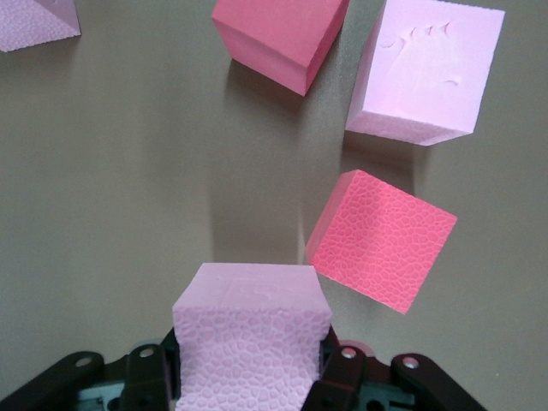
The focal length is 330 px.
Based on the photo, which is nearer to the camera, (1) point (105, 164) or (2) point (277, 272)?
(2) point (277, 272)

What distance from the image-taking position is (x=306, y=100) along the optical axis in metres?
0.23

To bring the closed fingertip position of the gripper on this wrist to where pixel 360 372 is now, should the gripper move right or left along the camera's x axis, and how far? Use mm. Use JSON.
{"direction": "right", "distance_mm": 37}

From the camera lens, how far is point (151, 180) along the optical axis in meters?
0.24

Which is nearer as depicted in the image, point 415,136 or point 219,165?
point 415,136

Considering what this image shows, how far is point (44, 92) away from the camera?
9.59 inches

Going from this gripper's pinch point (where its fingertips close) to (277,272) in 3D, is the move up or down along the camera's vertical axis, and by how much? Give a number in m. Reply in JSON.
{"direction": "up", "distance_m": 0.032}

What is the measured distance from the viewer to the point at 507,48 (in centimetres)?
22.5

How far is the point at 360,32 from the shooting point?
229mm

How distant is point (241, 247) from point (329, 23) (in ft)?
0.51

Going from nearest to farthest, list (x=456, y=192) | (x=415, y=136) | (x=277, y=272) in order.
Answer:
1. (x=277, y=272)
2. (x=415, y=136)
3. (x=456, y=192)

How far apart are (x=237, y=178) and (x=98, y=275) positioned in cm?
13.1

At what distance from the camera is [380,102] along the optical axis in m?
0.18

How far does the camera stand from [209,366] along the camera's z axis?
12.8cm

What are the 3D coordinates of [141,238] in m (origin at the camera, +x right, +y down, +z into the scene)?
(-0.101, 0.022, 0.248)

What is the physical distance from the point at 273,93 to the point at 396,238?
132 millimetres

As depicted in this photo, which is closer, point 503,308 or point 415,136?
point 415,136

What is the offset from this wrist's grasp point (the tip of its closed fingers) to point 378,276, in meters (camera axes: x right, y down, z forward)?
(0.065, -0.026, 0.015)

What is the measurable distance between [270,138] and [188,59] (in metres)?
0.08

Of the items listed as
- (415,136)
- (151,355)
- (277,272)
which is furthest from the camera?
(415,136)

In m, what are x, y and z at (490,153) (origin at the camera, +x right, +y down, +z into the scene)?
(0.149, -0.039, 0.230)

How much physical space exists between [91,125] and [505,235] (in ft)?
1.02

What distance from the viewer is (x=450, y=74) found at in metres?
0.17

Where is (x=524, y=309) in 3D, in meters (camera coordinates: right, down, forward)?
(0.178, 0.072, 0.237)

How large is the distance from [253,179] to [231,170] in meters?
0.02

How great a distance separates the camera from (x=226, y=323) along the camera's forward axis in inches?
4.92

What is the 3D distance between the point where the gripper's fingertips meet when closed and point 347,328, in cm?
10.6
